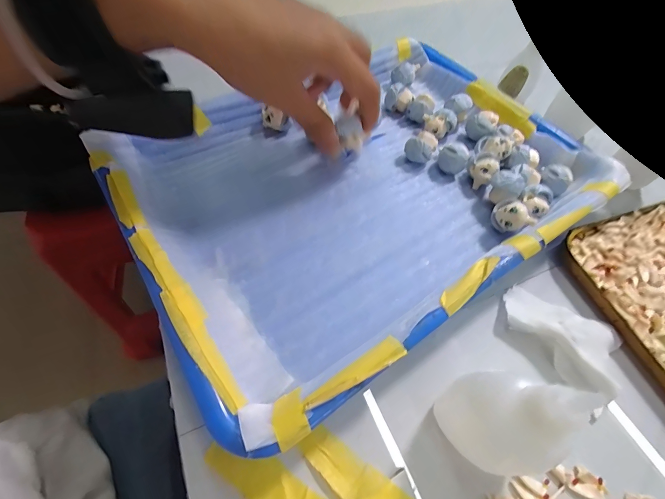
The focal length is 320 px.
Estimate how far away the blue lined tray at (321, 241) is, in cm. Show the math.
Edge pixels: (179, 358), (624, 165)
True span ≈ 37.2 cm
Span in the image = sqrt((624 - 179)^2 + (358 - 165)^2) = 485 px
Distance from the camera = focal length * true span / span in the image = 320 * 37.2 / 485 = 24.5 cm
